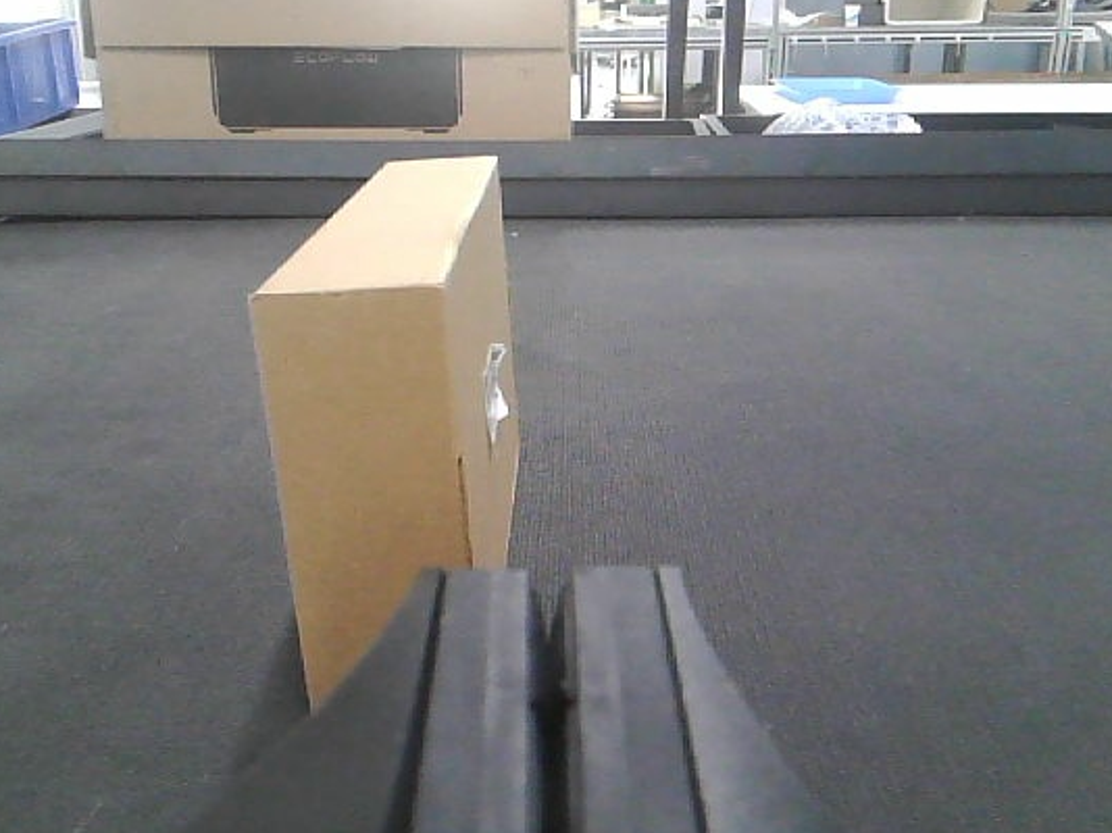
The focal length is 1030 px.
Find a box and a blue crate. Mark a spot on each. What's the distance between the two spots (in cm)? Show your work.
Box: at (246, 21), depth ≈ 99.5 cm
Blue crate: at (1, 84), depth ≈ 164.7 cm
Difference across the image ≈ 57.9 cm
Depth difference = 164.7 − 99.5 = 65.2 cm
Straight-line distance = √(difference across the image² + depth difference²) = √(57.9² + 65.2²) = 87.2 cm
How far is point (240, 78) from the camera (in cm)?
101.4
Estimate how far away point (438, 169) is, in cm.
47.0
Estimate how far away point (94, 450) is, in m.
0.534
